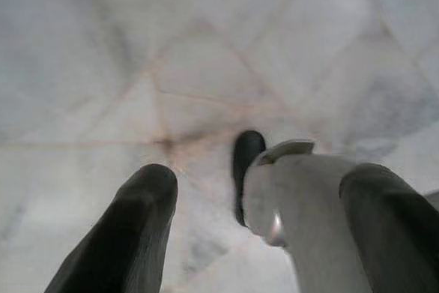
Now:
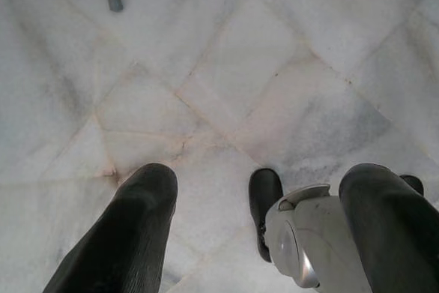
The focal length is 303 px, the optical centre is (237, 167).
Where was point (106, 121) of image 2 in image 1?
[161, 81]
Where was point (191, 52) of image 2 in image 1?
[261, 13]
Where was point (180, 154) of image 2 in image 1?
[240, 124]
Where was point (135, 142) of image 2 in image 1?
[192, 106]
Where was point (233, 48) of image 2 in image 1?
[306, 14]
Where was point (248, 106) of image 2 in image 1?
[314, 78]
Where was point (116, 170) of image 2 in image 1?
[168, 137]
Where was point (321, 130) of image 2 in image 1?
[382, 111]
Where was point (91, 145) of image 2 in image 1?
[142, 106]
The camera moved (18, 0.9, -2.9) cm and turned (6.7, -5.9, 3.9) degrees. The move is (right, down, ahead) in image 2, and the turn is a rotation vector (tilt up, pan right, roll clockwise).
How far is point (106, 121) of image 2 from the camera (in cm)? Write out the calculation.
Match in image 1: (161, 81)
Lens distortion: small
Corrected for the turn = (161, 81) rotated by (-6.7, 5.9, -3.9) degrees = (191, 124)
Disparity in x = 191 - 106 = 85 px
Pixels from centre = 191 - 237 = -46 px
Depth = (focal length * move right - pixels from centre * move ahead) / disparity = (303 * 18 - (-46) * (-2.9)) / 85 = (5454 - 133.4) / 85 = 5320.6 / 85 = 62.6 cm
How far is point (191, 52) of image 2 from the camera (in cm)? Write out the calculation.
Match in image 1: (261, 13)
Lens distortion: small
Corrected for the turn = (261, 13) rotated by (-6.7, 5.9, -3.9) degrees = (282, 52)
Disparity in x = 282 - 191 = 91 px
Pixels from centre = 282 - 237 = 45 px
Depth = (focal length * move right - pixels from centre * move ahead) / disparity = (303 * 18 - 45 * (-2.9)) / 91 = (5454 - (-130.5)) / 91 = 5584.5 / 91 = 61.4 cm
